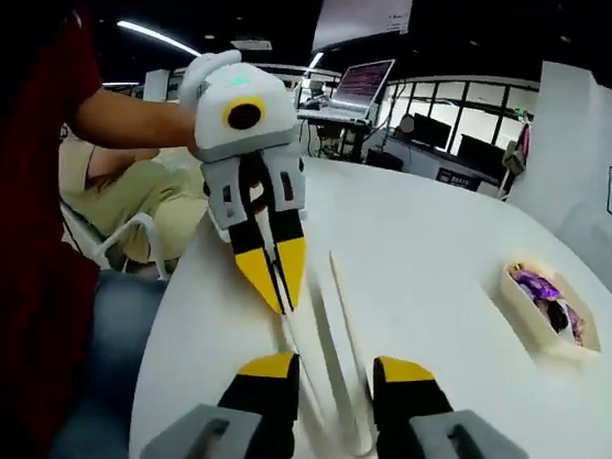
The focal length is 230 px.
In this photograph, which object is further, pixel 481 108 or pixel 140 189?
pixel 481 108

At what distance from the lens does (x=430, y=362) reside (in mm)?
127

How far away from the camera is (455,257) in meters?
0.264

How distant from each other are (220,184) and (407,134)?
303.7 centimetres

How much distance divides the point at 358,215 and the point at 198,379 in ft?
0.930

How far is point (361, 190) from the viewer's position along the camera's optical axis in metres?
0.429

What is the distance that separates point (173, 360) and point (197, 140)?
0.487 feet

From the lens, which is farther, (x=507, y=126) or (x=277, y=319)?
(x=507, y=126)

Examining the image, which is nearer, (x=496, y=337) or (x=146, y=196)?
(x=496, y=337)

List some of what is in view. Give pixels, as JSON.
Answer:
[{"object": "container", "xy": [547, 309]}]

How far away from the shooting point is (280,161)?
0.175 metres

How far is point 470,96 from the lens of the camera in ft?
8.970

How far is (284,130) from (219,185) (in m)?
0.064

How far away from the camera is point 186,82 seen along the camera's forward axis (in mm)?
129

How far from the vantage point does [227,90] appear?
0.405 ft

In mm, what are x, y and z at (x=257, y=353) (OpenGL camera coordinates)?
(-33, -76, -128)

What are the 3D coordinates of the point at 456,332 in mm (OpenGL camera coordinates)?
(125, -86, -151)

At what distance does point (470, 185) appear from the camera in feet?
6.082
